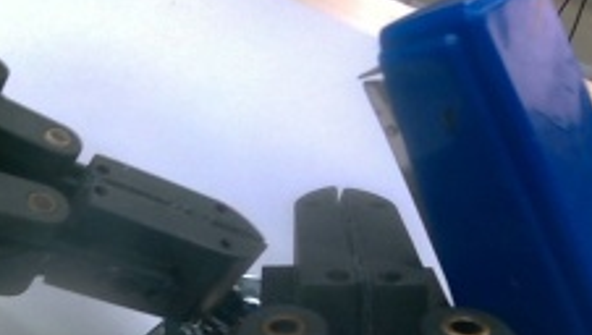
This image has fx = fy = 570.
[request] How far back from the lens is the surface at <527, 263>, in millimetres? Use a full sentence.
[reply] The surface at <527, 263> sits 70 mm from the camera.
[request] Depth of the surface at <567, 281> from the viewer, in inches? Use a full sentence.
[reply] The surface at <567, 281> is at a depth of 2.7 in.
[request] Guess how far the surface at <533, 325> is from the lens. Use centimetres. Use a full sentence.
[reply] Relative to the camera, the surface at <533, 325> sits at a depth of 7.2 cm.
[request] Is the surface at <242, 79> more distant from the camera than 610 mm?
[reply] Nope.
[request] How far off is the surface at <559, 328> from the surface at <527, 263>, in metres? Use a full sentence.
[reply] Between the surface at <527, 263> and the surface at <559, 328>, the distance is 0.009 m.
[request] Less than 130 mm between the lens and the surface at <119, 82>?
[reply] Nope.
